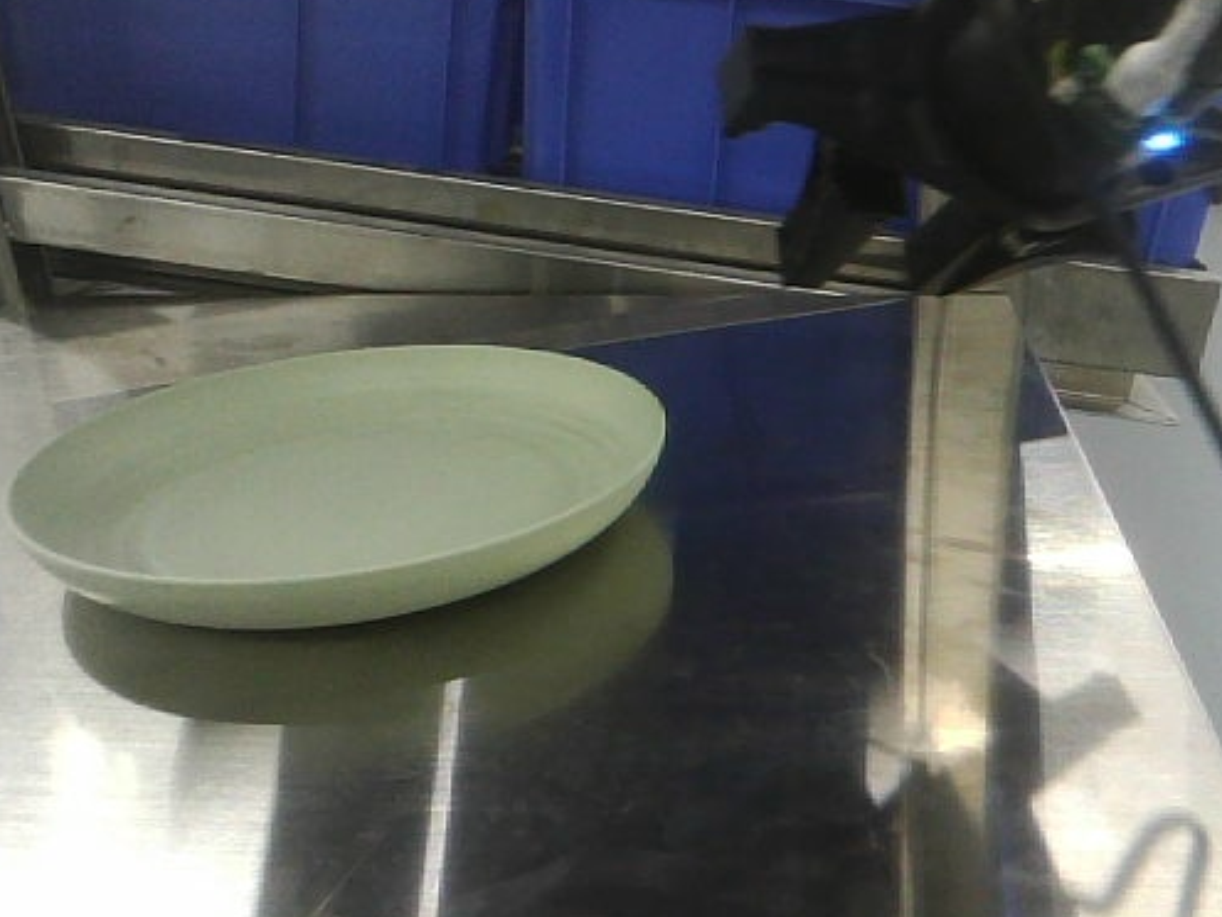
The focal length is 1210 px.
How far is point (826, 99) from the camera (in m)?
0.296
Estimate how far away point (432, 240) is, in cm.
78.5
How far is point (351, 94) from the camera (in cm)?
85.2
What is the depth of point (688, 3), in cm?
76.2
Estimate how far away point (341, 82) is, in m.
0.849
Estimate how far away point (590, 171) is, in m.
0.806
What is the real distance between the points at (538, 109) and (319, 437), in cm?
37.1
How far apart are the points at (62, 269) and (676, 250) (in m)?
0.415
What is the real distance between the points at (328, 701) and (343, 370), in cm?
21.5
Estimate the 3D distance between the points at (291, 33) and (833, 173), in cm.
66.1
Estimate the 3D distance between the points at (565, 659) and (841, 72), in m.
0.201
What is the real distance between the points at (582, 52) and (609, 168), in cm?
7.3
